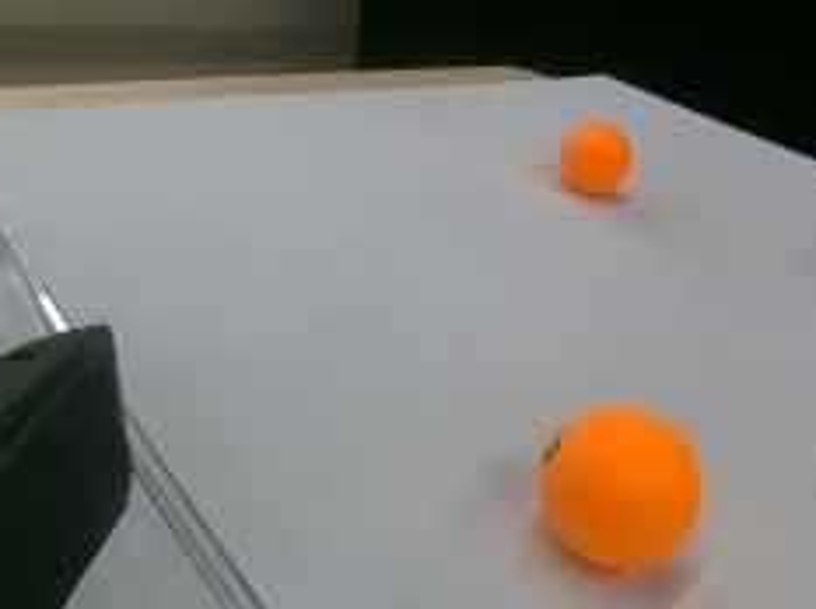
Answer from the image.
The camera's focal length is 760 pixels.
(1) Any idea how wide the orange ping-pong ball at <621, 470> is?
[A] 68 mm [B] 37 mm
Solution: B
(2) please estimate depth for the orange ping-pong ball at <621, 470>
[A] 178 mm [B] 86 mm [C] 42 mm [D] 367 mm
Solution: A
